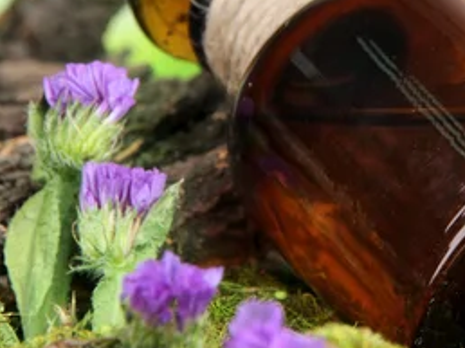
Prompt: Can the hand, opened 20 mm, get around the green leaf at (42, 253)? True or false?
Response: True

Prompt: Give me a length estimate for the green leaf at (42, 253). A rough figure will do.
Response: 24 mm

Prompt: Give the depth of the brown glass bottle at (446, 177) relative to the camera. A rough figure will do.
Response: 279 mm

